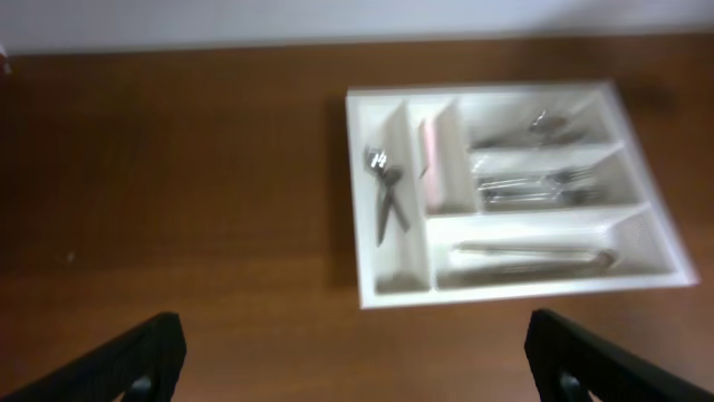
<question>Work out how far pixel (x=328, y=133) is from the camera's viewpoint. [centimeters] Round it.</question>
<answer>60</answer>
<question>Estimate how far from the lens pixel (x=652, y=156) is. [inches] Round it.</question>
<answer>24</answer>
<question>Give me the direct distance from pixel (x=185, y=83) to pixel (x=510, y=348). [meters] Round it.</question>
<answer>0.66</answer>
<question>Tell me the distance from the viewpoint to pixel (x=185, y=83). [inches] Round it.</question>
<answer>25</answer>
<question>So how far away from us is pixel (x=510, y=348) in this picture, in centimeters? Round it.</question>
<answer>47</answer>
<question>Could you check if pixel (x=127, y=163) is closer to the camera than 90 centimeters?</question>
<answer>Yes</answer>
